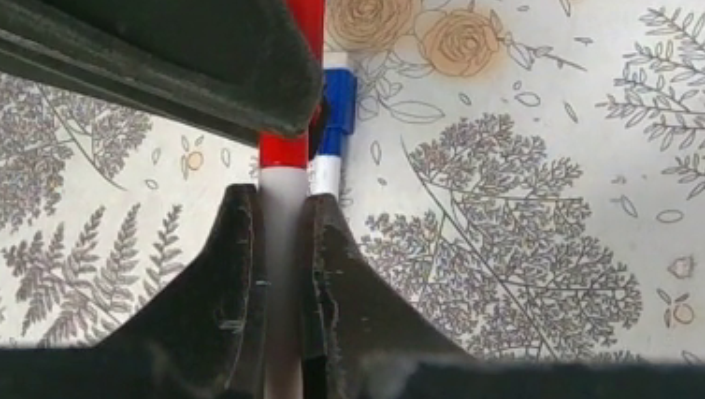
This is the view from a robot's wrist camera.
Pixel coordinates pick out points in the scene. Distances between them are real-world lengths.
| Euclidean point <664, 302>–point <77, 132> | 24.2 cm |
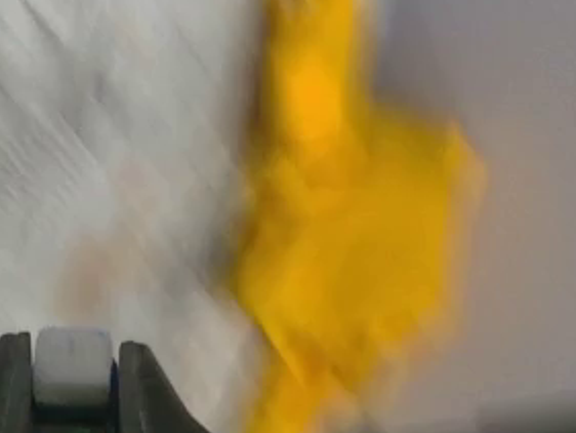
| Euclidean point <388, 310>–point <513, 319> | 19.7 cm |
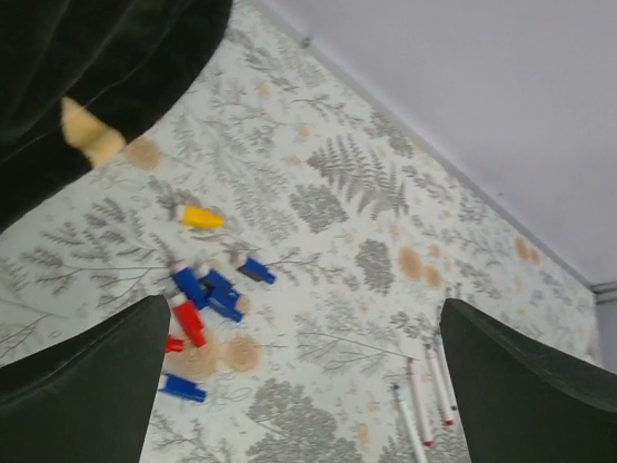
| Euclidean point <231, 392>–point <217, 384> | 1.4 cm |
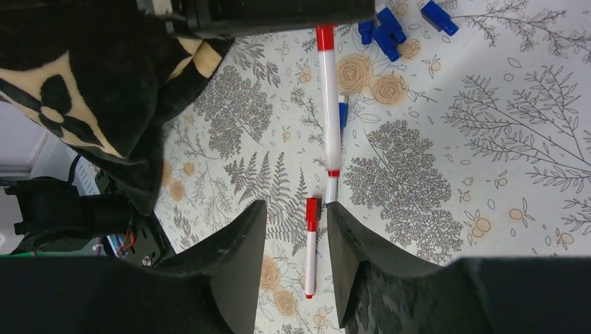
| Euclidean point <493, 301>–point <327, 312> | 30.8 cm |
